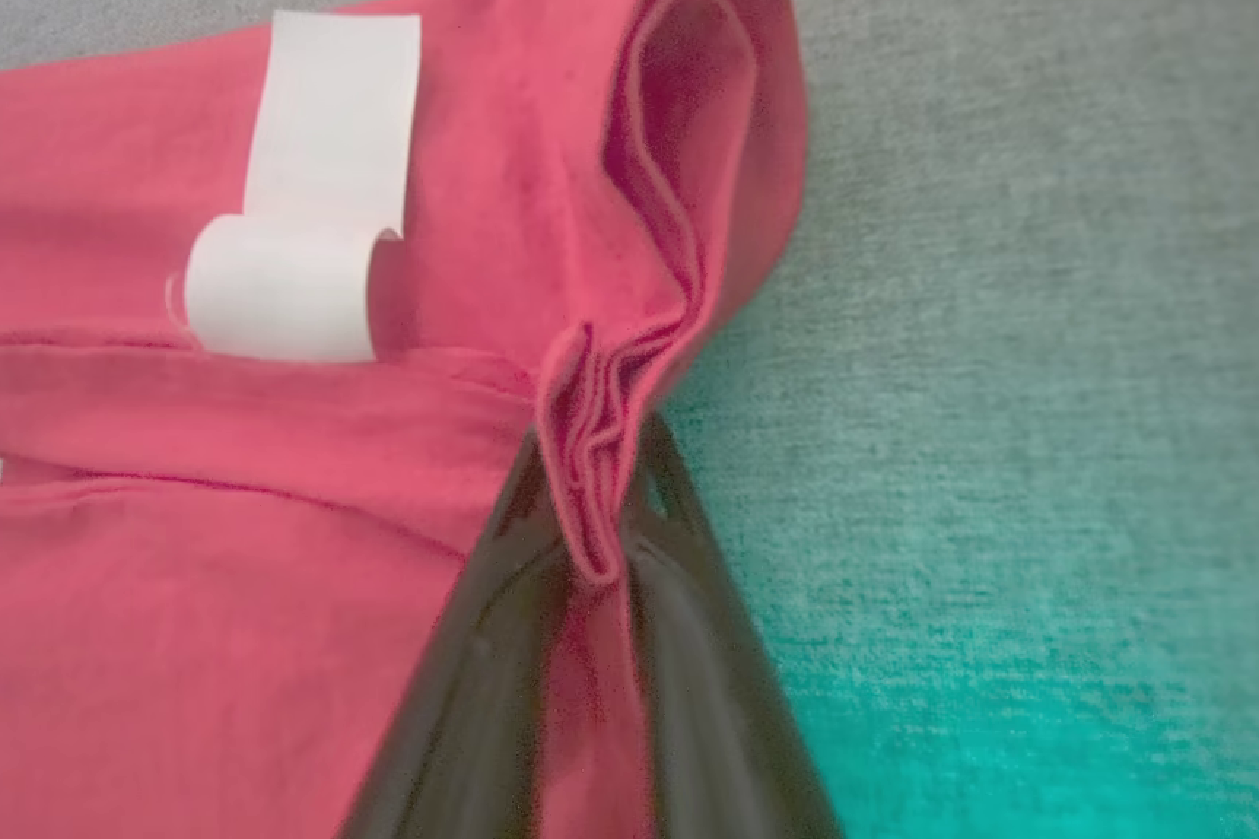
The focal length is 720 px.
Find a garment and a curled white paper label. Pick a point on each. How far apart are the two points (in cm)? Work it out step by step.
Garment: at (78, 632), depth ≈ 11.2 cm
Curled white paper label: at (277, 267), depth ≈ 10.6 cm
Gap across the image ≈ 6.7 cm
Depth gap = 11.2 - 10.6 = 0.6 cm
Straight-line distance = √(gap across the image² + depth gap²) = √(6.7² + 0.6²) = 6.7 cm
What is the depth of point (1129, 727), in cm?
7.7
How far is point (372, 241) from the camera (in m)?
0.106
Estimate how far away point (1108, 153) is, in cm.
9.2
